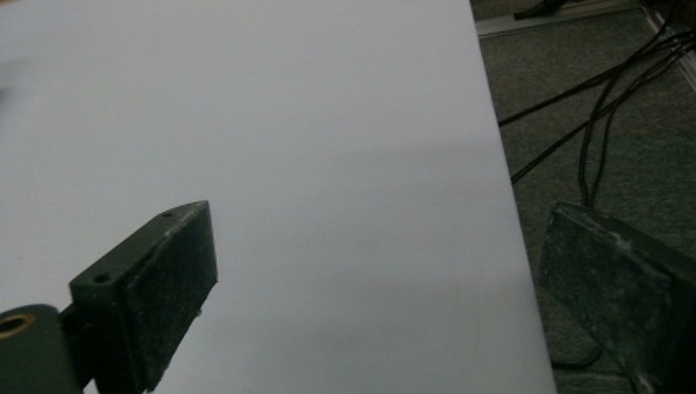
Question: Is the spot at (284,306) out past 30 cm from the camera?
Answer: No

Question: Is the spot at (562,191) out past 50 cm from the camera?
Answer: Yes

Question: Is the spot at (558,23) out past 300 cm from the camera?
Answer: No

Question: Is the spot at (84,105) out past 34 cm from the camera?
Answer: No

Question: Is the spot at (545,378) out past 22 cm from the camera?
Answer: No

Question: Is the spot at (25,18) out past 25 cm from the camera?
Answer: Yes

